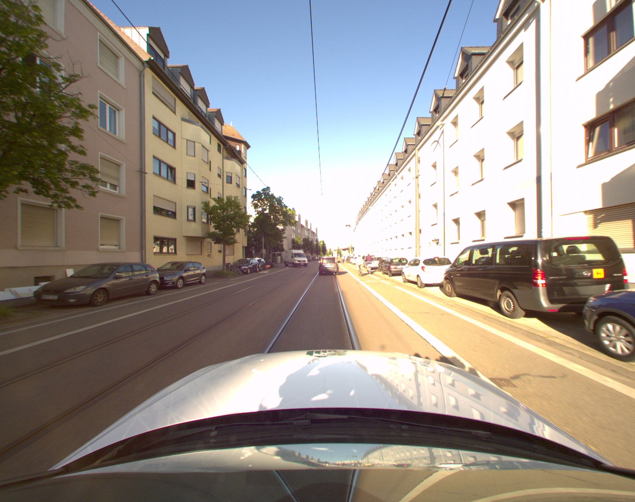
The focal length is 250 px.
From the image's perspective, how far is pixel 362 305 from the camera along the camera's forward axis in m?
7.85

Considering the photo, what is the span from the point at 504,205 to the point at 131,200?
66.1ft

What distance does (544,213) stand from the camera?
892cm

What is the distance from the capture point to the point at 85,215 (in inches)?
497

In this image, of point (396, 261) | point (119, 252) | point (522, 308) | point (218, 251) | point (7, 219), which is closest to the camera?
point (522, 308)

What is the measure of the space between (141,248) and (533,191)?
67.3ft

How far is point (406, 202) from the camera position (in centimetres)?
2565

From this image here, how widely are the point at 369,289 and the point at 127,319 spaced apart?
348 inches

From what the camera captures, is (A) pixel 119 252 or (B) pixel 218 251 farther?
(B) pixel 218 251

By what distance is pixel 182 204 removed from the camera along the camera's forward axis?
20.6 metres

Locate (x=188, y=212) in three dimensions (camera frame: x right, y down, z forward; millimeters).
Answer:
(-10589, -3161, 21146)

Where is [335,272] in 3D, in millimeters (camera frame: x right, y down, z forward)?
(1419, 1706, 19765)

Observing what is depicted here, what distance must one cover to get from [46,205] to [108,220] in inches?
128

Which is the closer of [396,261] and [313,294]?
[313,294]

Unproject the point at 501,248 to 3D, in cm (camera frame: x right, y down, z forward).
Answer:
(465, -7, 621)

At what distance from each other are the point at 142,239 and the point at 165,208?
3.46 m

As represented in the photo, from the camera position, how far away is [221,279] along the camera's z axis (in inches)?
760

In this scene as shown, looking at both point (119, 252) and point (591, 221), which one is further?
point (119, 252)

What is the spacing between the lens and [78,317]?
7231 millimetres

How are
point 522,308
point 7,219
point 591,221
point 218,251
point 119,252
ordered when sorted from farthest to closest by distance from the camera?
point 218,251 > point 119,252 > point 7,219 > point 591,221 > point 522,308

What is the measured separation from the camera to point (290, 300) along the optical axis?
8.79 metres

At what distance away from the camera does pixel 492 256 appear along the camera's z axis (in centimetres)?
667

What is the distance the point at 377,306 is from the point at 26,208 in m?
14.1
